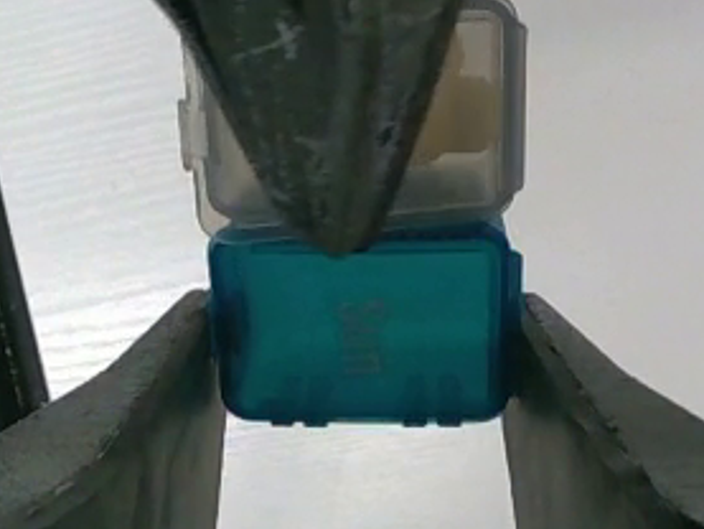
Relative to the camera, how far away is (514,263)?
0.130 meters

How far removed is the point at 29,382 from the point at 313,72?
0.300m

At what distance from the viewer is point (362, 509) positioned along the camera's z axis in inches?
14.27

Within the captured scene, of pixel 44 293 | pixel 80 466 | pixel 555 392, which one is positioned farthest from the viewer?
pixel 44 293

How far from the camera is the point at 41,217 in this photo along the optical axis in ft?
1.134

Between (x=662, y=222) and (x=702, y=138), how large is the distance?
31 mm

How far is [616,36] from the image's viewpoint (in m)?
0.325

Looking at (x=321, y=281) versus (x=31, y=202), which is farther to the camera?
(x=31, y=202)

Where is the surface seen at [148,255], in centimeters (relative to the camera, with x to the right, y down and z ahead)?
(-7.0, -0.3, 34.7)

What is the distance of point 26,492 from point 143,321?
10.99 inches

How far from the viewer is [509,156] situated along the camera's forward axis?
0.123 metres

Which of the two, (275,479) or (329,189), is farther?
(275,479)

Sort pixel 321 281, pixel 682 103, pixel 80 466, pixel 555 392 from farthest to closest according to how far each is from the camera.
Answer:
1. pixel 682 103
2. pixel 321 281
3. pixel 555 392
4. pixel 80 466

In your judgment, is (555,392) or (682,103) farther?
(682,103)

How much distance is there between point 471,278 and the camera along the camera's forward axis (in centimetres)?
12.7

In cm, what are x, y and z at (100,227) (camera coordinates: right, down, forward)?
(-8.7, -1.3, 34.6)

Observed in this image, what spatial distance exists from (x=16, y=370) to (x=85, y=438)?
286 mm

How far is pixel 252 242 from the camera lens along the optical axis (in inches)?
5.00

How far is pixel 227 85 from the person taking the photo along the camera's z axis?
0.099 metres

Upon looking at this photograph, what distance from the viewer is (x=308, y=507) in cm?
36.3

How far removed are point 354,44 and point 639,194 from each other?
0.901 feet

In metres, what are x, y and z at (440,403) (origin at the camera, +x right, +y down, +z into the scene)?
(0.012, 0.018, 0.133)

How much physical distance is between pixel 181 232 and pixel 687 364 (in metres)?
0.182
